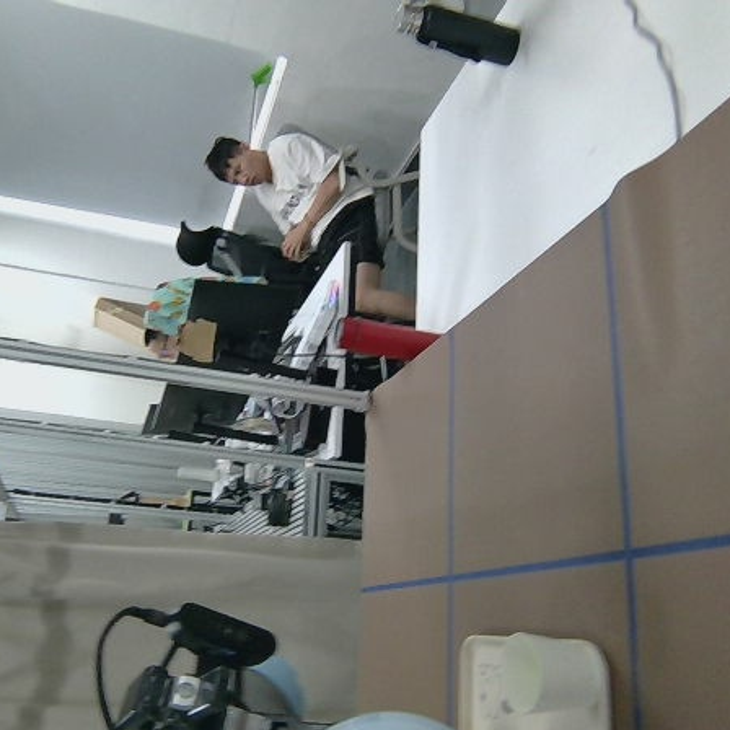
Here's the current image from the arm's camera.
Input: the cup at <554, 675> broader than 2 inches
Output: yep
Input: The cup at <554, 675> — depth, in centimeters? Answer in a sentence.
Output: The cup at <554, 675> lies at roughly 73.5 centimeters from the camera.
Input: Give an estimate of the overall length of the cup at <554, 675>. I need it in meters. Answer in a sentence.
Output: The length of the cup at <554, 675> is about 0.099 meters.
